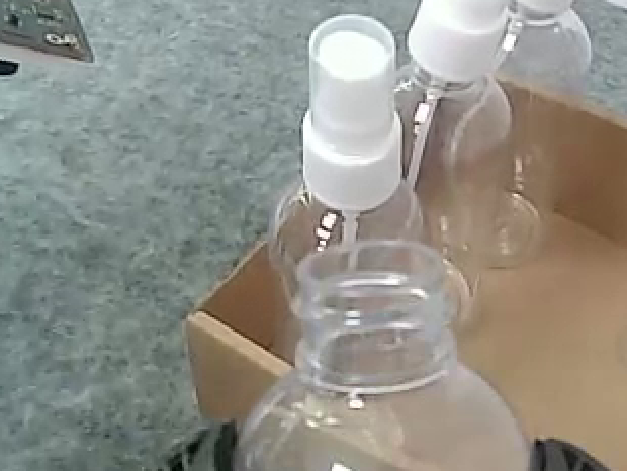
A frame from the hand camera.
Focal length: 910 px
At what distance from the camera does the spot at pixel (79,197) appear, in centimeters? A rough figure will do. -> I'd say 35 cm.
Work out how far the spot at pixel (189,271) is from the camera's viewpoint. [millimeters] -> Somewhere near 328 mm.
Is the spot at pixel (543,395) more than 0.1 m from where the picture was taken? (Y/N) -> Y.
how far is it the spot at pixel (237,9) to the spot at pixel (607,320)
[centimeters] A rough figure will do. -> About 23 cm apart.
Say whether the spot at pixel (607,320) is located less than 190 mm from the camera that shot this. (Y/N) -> N.
